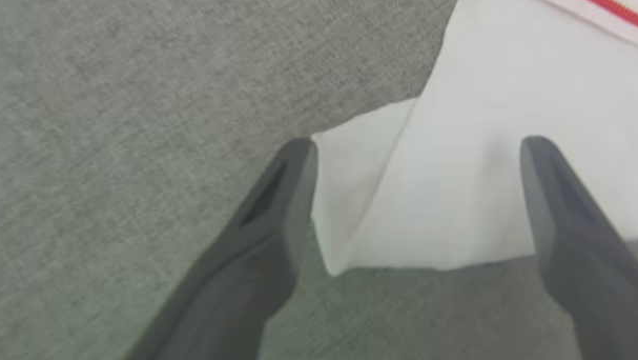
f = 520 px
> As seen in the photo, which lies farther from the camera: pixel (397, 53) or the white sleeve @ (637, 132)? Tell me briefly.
Pixel (397, 53) is the farther one.
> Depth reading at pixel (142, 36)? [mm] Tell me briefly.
It's roughly 147 mm from the lens.
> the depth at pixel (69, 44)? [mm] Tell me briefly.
Its depth is about 149 mm.
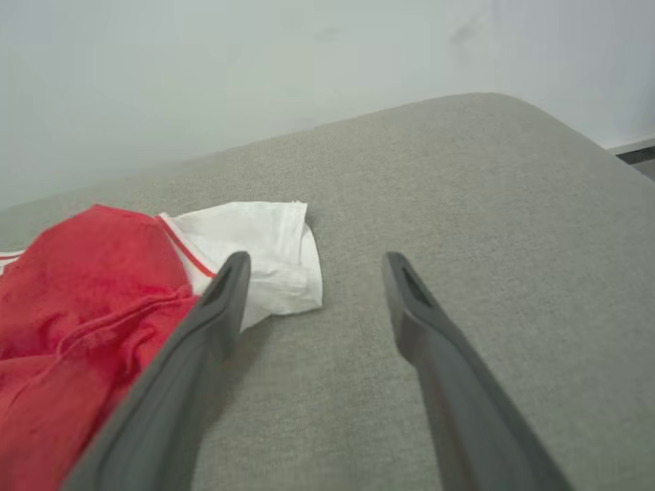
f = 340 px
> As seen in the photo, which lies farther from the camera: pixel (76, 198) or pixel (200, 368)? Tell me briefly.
Pixel (76, 198) is the farther one.
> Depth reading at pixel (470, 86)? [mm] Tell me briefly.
It's roughly 577 mm from the lens.
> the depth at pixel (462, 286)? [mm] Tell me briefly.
Its depth is about 218 mm.
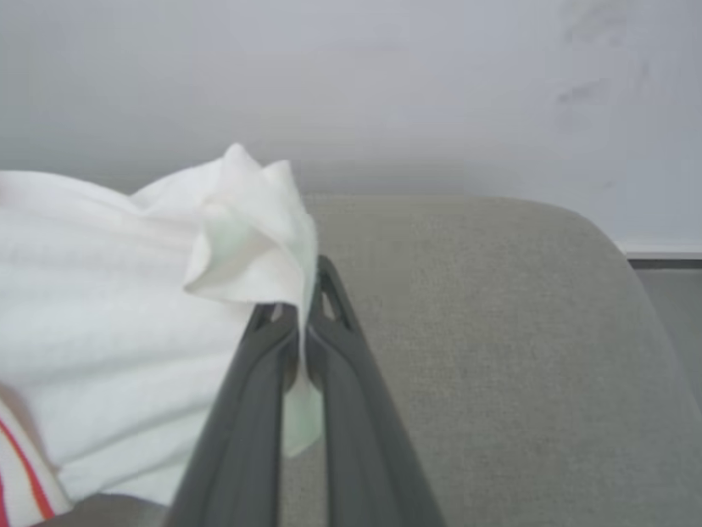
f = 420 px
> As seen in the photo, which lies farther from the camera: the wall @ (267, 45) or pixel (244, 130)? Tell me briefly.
Pixel (244, 130) is the farther one.
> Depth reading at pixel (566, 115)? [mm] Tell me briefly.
It's roughly 484 mm from the lens.
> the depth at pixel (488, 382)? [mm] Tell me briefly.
Its depth is about 299 mm.
